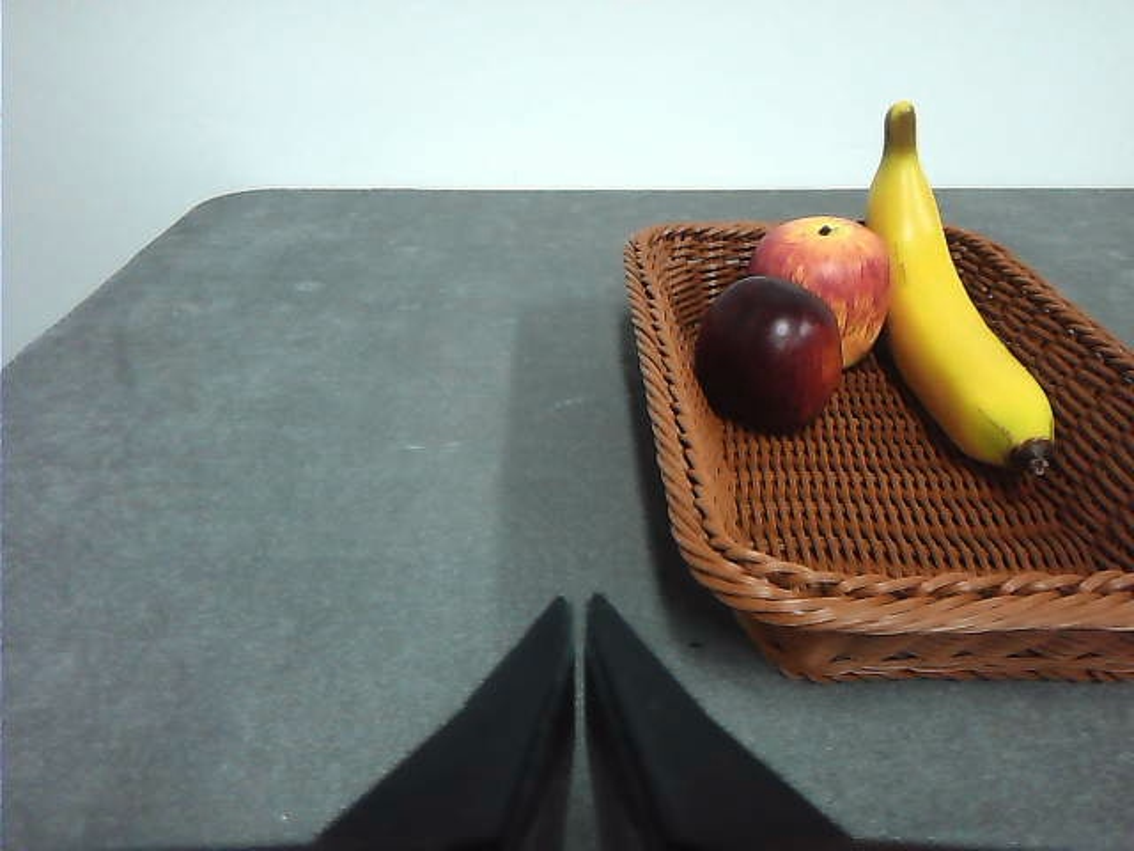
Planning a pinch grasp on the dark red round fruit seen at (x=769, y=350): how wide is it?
6.2 cm
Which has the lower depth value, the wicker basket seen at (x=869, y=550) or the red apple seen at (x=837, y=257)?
The wicker basket
